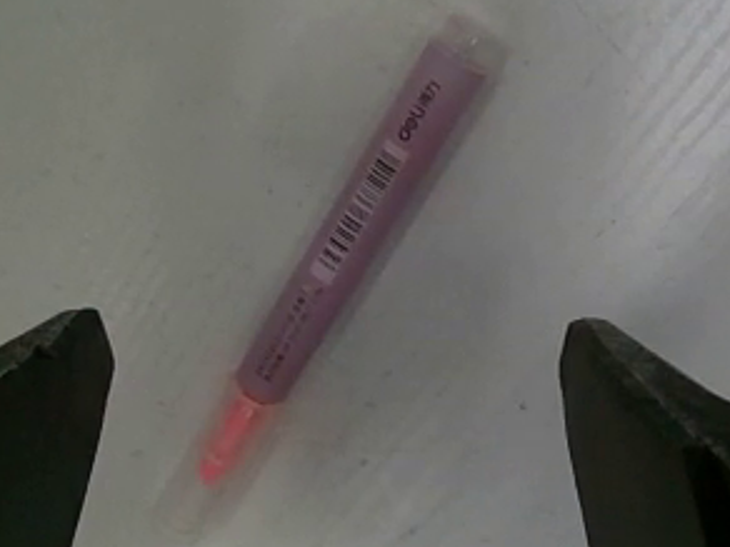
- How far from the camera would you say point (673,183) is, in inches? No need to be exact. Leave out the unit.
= 7
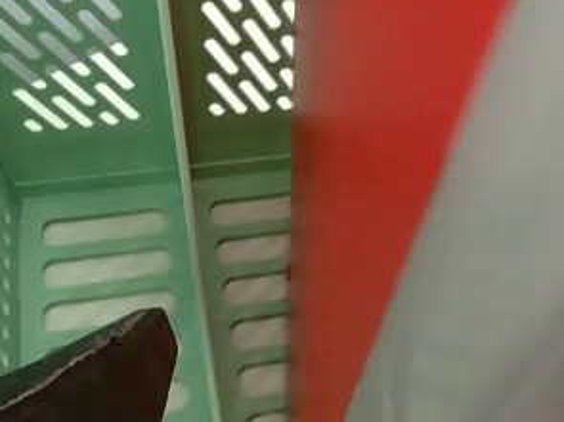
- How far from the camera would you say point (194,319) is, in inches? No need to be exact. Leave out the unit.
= 14
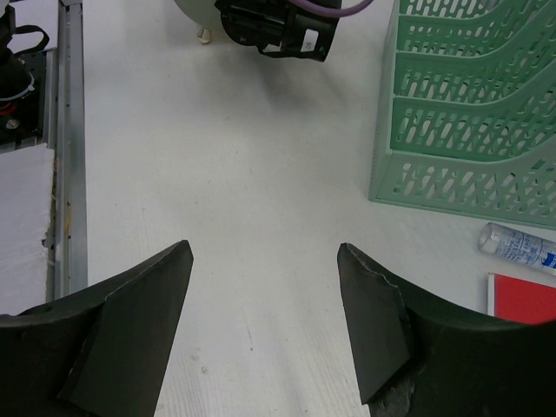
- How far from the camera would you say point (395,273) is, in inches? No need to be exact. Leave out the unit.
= 14
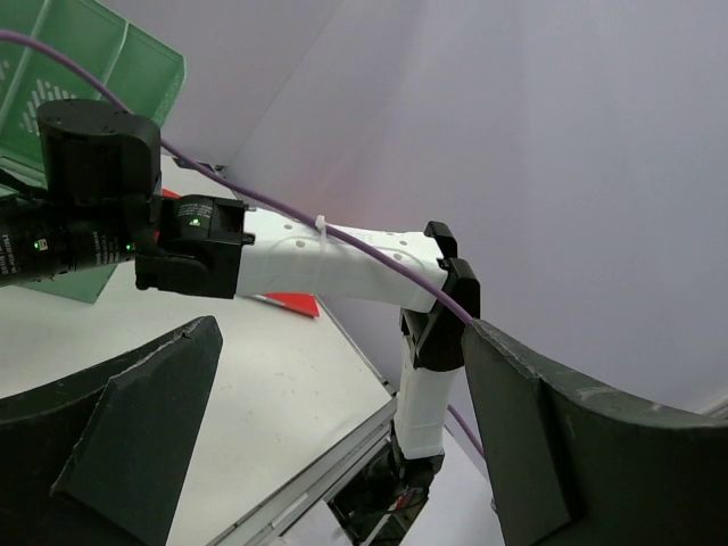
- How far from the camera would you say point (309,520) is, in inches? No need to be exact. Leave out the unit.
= 23
